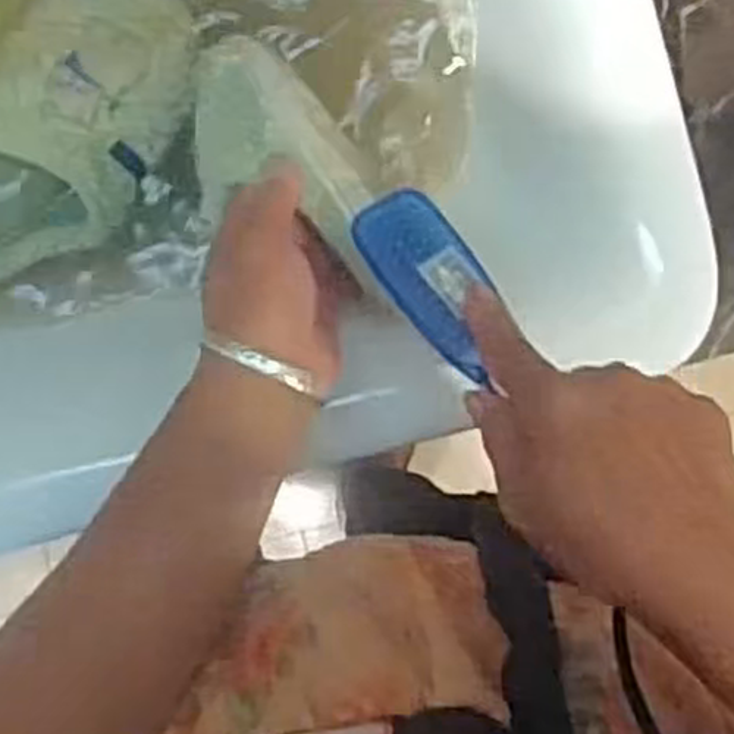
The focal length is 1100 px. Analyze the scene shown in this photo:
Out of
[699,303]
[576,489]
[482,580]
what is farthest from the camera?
[699,303]

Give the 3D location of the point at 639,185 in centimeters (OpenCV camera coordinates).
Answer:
(14.8, -9.9, 59.2)

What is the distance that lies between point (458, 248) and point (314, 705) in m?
0.192

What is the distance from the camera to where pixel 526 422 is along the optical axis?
16.17 inches

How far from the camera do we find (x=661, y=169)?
0.585 meters

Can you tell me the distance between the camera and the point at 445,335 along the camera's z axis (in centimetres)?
46.4

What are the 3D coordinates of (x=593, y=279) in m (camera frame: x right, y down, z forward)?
(0.125, -0.050, 0.610)

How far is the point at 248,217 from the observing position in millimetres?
491

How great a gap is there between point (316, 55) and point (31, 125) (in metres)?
0.163

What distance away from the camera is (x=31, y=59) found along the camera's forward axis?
0.582 metres

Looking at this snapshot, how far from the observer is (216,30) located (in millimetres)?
597

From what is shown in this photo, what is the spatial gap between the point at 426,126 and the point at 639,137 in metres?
0.120

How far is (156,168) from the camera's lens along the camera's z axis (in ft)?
1.986

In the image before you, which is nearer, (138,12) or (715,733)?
(715,733)

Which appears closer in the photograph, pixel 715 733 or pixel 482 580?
pixel 715 733

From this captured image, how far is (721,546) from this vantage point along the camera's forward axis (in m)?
0.379

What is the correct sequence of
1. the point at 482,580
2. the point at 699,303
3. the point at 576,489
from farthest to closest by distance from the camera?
the point at 699,303 > the point at 482,580 > the point at 576,489

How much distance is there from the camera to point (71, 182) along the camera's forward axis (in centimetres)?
59.2

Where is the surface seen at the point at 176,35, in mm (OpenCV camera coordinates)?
(-108, -188, 600)

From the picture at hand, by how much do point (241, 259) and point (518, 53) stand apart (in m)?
0.228

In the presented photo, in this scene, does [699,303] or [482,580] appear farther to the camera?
[699,303]

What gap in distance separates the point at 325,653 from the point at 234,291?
149mm

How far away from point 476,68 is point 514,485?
28.9 centimetres
